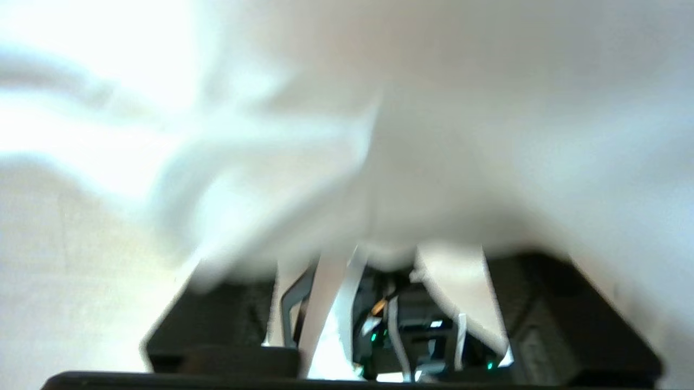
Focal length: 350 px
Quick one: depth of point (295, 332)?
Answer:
That's 705 mm.
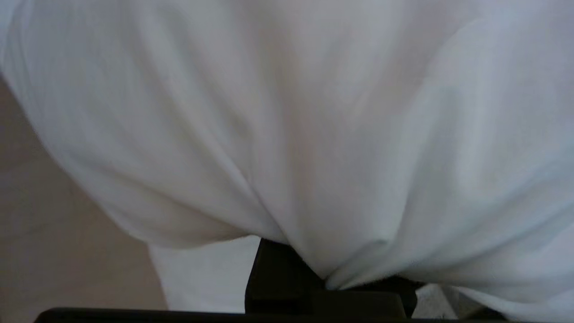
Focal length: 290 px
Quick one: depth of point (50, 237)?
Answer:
That's 865 mm.
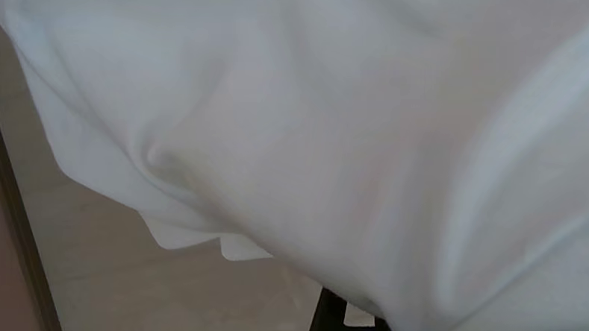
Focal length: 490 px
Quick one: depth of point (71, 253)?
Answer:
That's 1104 mm.
